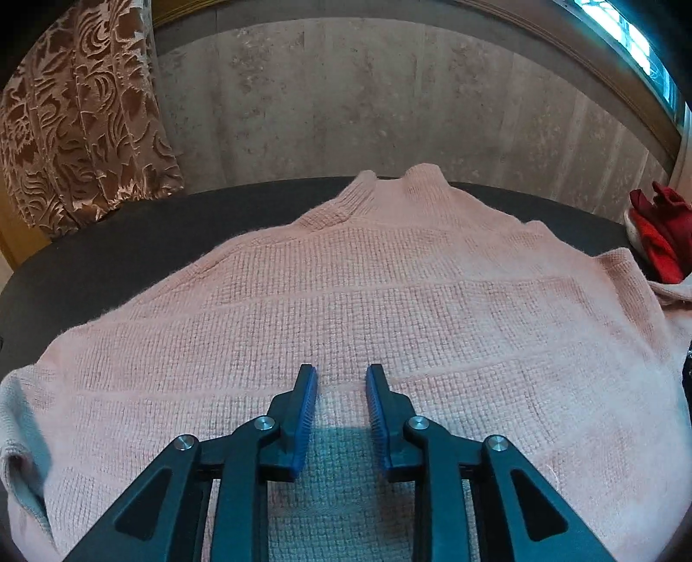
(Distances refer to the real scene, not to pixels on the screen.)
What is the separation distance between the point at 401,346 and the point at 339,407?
0.154 feet

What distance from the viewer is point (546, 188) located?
0.36 meters

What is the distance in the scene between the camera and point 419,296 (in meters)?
0.16

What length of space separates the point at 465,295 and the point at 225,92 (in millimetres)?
437

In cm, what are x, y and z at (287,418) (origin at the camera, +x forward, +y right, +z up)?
(8.1, -1.8, -4.0)

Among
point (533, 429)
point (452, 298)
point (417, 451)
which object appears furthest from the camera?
point (452, 298)

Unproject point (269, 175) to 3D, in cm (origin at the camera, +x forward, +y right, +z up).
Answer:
(41.9, -12.7, 21.3)

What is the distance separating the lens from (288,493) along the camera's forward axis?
0.09m

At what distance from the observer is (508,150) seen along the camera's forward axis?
0.33m

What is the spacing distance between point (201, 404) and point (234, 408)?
21mm

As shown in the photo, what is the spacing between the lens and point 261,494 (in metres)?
0.05

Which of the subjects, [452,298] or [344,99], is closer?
[452,298]

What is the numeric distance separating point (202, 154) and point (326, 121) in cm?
22.6

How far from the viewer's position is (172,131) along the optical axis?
332mm

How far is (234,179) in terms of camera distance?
422 mm

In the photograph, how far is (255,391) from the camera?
0.396 ft

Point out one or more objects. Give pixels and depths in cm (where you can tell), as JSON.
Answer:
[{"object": "red garment", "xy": [661, 233]}, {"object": "pink knitted sweater", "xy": [368, 281], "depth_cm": 17.1}, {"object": "dark table", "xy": [129, 241]}, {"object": "grey wall", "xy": [389, 95], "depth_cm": 30.3}, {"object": "brown patterned curtain", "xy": [78, 121]}]

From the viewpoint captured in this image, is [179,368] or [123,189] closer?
[179,368]
